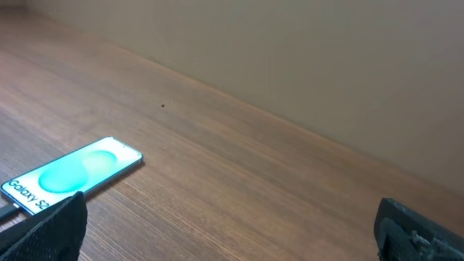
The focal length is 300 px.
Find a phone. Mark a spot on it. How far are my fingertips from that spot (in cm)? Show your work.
Where the fingertips would meet: at (230, 212), depth ≈ 9.5 cm
Phone: at (84, 168), depth ≈ 35.4 cm
Ahead = object depth - fingertip depth = 35.4 - 9.5 = 25.9 cm
Right of the fingertips ≈ -17.3 cm
Down from the fingertips ≈ 4.4 cm
Distance = √(ahead² + right² + down²) = √(25.9² + (-17.3)² + 4.4²) = 31.5 cm
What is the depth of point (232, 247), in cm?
31.5
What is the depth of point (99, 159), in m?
0.375
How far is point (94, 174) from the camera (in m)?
0.350
